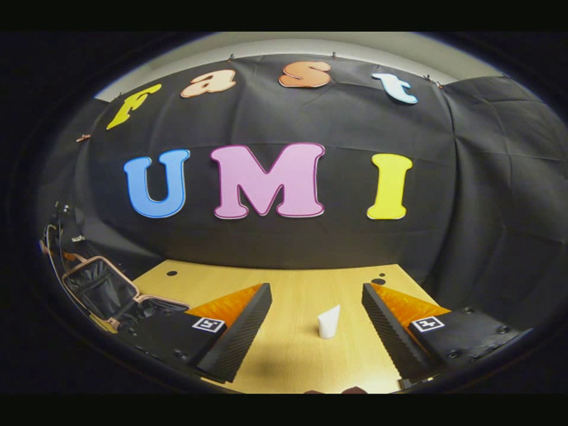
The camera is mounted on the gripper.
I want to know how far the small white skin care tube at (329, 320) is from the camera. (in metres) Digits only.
0.292
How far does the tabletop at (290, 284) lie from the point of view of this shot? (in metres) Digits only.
0.604
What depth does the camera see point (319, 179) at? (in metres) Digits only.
0.575
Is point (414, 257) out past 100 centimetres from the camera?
No.
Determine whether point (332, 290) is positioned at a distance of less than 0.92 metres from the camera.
Yes.
